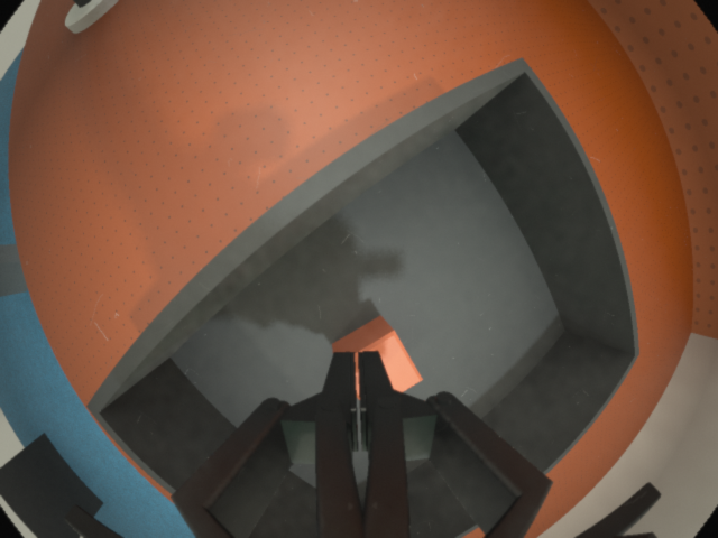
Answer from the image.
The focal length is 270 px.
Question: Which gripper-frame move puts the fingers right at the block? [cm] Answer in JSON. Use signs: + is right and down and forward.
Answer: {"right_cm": 1.4, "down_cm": -0.3, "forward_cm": 1.1}

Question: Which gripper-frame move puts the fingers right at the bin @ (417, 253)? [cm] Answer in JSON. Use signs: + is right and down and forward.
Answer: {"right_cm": 3.3, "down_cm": -4.0, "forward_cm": 4.7}

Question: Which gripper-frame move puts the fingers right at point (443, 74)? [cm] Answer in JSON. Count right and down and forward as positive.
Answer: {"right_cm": 5.8, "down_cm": -15.9, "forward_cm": 6.3}

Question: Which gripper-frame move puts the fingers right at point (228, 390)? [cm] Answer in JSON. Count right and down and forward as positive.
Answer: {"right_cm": -7.4, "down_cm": 3.6, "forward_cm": 2.9}

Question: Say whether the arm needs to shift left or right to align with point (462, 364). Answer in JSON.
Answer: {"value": "right"}

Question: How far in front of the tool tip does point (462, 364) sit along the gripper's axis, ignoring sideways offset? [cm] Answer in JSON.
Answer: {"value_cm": 4.4}

